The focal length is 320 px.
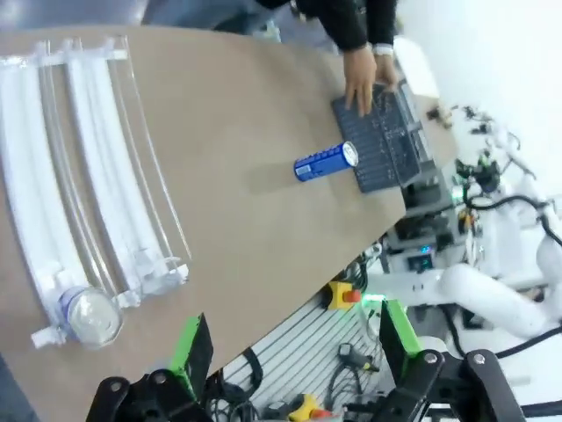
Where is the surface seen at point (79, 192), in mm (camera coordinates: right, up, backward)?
(-270, 44, -351)

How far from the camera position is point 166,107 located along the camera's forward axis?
468 mm

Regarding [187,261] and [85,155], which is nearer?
[85,155]

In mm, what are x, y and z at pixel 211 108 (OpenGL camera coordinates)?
(-138, 214, -538)

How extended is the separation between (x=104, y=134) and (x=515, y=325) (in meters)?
1.066

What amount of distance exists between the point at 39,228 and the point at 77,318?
168 millimetres

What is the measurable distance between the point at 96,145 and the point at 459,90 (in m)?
4.189

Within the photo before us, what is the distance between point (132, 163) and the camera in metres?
0.415

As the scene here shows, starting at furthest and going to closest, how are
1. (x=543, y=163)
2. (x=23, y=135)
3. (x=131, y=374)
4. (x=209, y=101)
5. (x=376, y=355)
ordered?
(x=543, y=163), (x=376, y=355), (x=209, y=101), (x=131, y=374), (x=23, y=135)

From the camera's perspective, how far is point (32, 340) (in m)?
0.272

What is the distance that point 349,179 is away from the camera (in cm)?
85.4

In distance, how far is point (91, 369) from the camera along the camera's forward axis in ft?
1.054

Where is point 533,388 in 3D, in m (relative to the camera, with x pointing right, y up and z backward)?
(2.208, -1.446, -1.962)

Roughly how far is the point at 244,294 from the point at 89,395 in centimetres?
30.1

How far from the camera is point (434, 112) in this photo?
2650 millimetres

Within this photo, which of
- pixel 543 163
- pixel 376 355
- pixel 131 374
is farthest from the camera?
pixel 543 163

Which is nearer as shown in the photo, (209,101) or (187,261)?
(187,261)

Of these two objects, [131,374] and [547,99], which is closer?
[131,374]

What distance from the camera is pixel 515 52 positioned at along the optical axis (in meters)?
2.700

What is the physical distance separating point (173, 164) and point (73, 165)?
159mm

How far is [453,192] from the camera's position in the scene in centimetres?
249.4

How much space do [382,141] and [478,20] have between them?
3.767 meters

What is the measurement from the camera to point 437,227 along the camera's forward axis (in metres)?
2.678
